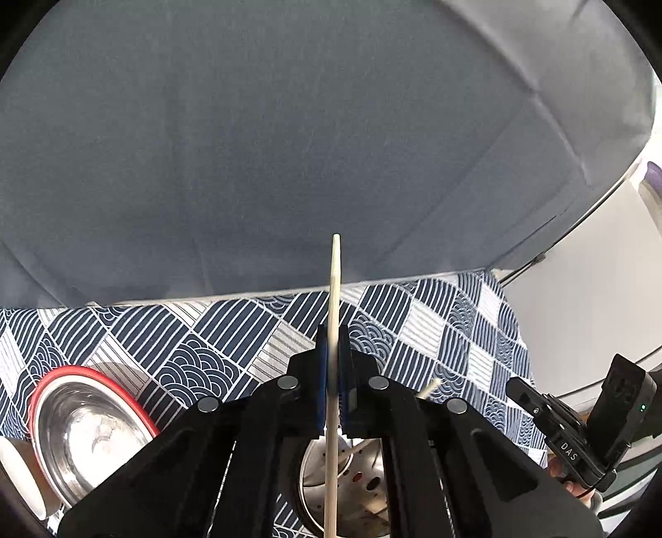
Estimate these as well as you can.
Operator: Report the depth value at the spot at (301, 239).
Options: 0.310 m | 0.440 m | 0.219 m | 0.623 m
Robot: 0.219 m
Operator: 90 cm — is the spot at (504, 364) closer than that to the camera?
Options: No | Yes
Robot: Yes
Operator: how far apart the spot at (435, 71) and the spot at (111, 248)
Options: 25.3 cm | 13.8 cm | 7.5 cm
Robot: 25.3 cm
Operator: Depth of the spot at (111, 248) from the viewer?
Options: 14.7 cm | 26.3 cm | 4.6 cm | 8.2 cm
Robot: 14.7 cm
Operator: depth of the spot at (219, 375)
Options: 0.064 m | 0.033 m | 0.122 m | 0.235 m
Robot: 0.235 m
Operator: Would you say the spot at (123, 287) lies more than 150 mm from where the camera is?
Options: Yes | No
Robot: Yes
